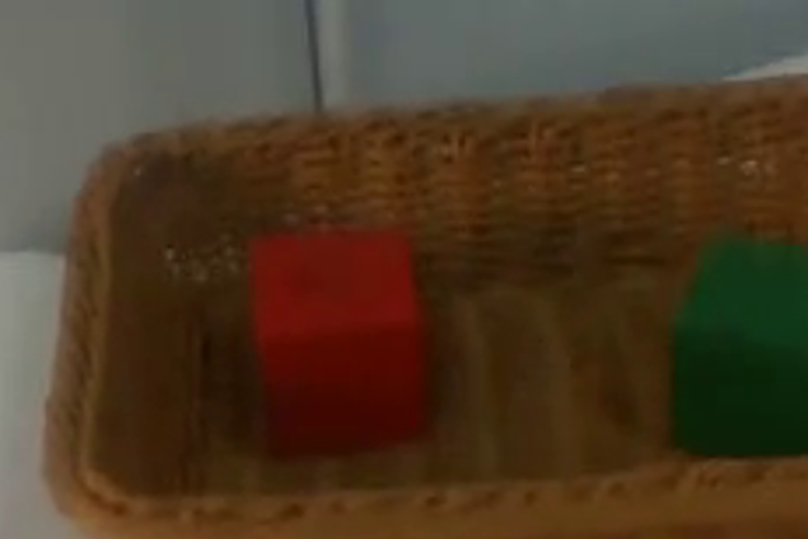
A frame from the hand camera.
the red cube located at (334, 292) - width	0.049 m
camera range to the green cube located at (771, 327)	0.612 m
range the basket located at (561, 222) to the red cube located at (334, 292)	0.111 m
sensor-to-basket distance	0.711 m
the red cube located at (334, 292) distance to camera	0.631 m
